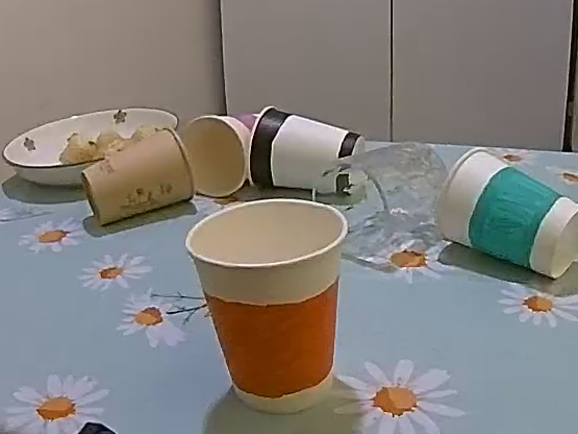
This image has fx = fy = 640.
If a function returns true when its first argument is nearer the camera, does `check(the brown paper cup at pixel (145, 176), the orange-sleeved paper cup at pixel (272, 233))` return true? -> No.
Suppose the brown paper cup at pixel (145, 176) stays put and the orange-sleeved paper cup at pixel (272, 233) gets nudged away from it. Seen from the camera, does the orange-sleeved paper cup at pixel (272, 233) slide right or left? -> Right.
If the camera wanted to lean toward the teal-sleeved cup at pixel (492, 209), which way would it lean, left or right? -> Right.
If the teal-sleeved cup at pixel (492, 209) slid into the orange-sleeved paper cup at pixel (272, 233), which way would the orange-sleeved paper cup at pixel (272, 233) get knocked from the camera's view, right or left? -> Left.
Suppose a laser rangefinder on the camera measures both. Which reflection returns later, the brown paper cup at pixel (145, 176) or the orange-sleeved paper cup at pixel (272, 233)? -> The brown paper cup.
